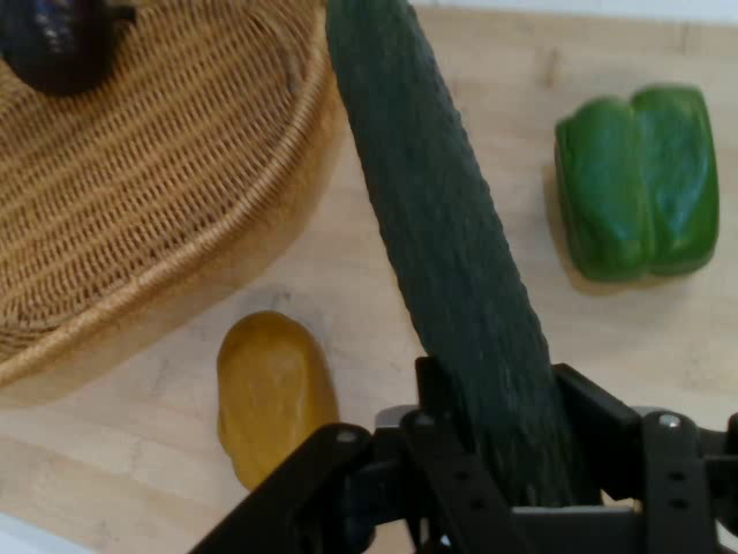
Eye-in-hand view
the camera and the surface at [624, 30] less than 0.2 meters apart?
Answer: No
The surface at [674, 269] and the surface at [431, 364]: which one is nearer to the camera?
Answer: The surface at [431, 364]
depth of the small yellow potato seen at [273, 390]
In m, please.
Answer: Roughly 0.337 meters
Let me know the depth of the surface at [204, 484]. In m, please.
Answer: Roughly 0.388 meters
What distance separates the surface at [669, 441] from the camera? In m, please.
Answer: Roughly 0.121 meters
